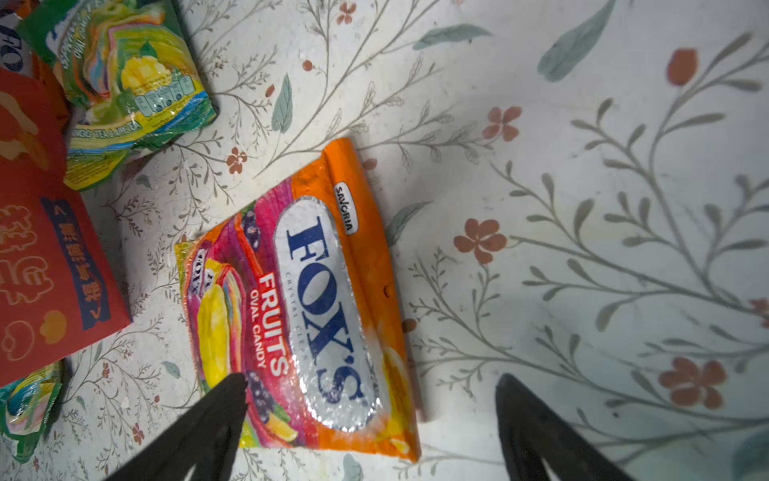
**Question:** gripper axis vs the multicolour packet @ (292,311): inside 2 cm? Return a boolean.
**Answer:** false

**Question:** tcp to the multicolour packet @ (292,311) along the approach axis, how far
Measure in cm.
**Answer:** The multicolour packet @ (292,311): 3.7 cm.

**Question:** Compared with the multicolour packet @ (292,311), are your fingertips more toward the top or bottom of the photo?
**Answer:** The fingertips are closer to the bottom edge than the multicolour packet @ (292,311).

